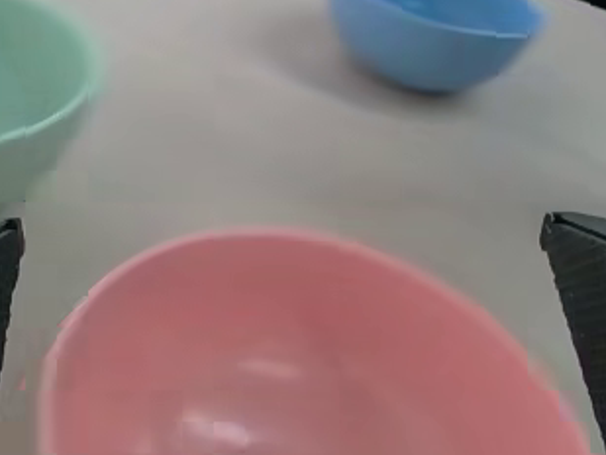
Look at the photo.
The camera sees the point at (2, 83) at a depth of 12.3 inches.
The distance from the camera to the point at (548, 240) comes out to 4.3 inches.
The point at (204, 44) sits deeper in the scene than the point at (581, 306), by 13.1 inches.
